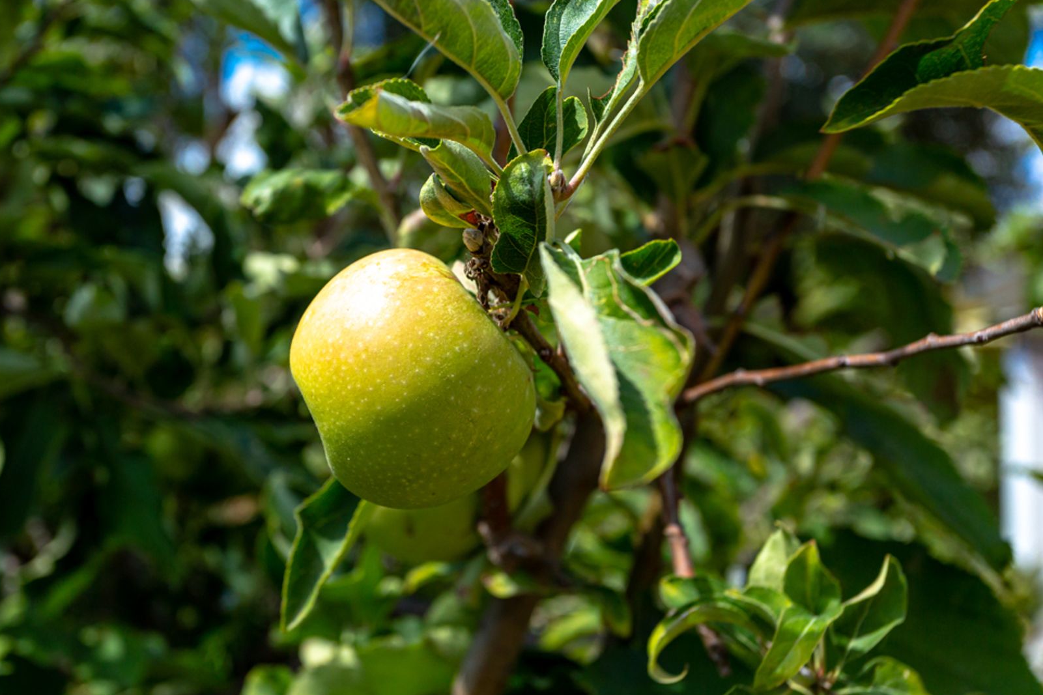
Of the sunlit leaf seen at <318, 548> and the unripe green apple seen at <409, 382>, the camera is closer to the unripe green apple.
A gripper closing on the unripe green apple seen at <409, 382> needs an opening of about 75 mm.
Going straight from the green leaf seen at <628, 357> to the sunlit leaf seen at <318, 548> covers 170 mm.
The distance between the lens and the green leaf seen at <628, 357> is 329 mm.
